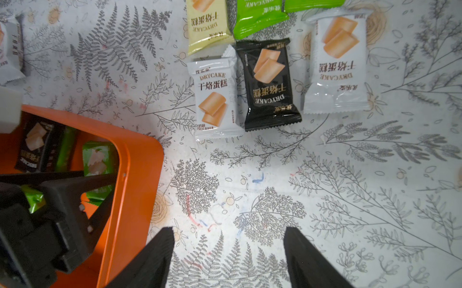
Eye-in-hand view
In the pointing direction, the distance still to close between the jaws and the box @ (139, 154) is 7.6 centimeters.
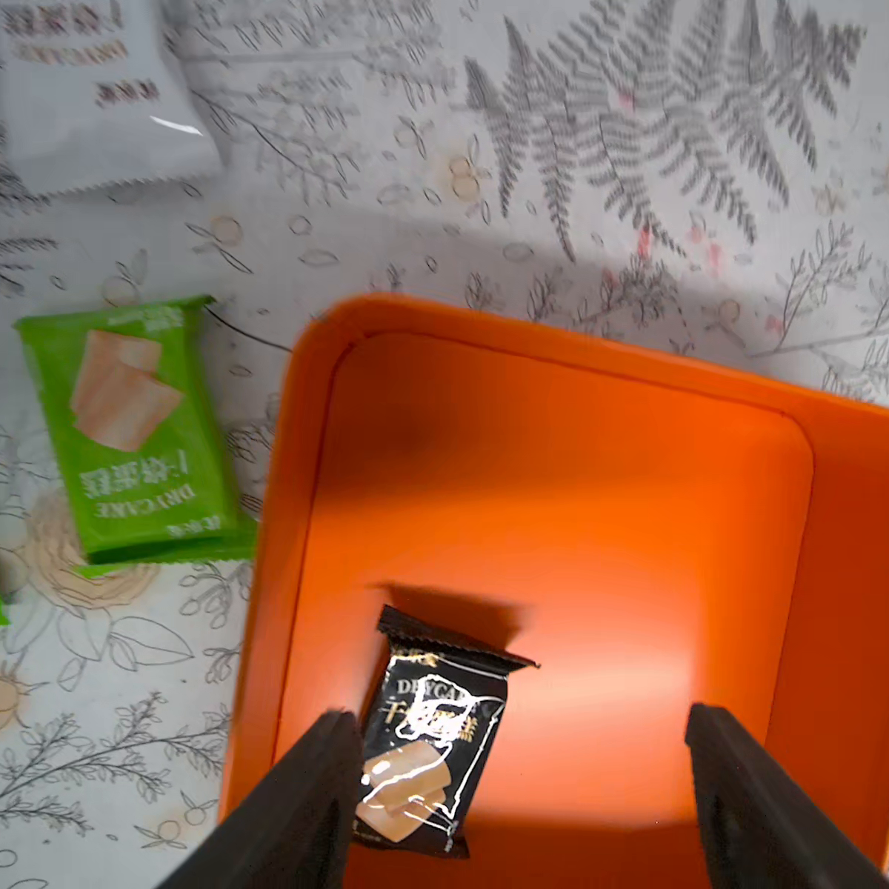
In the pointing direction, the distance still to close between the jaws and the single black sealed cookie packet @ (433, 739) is 4.0 centimeters.
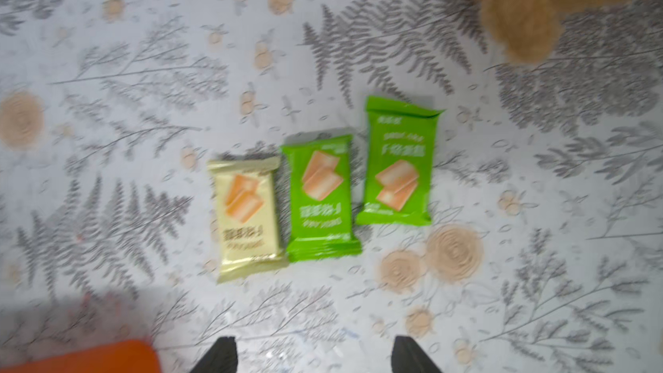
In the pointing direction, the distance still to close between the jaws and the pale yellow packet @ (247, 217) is 10.7 centimeters.
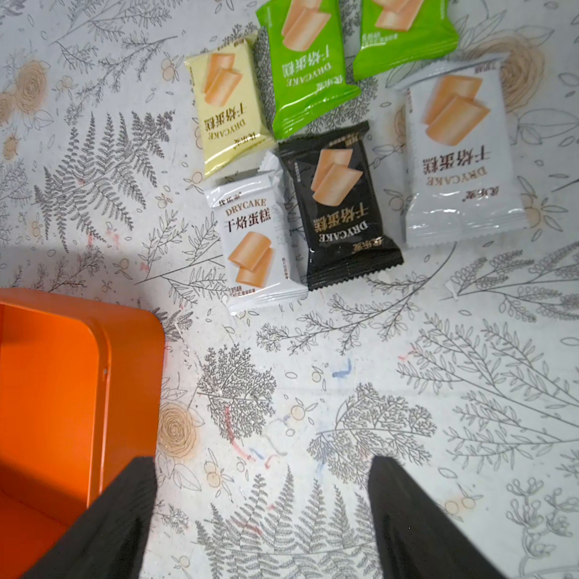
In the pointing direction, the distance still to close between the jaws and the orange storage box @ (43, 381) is 15.9 centimeters.
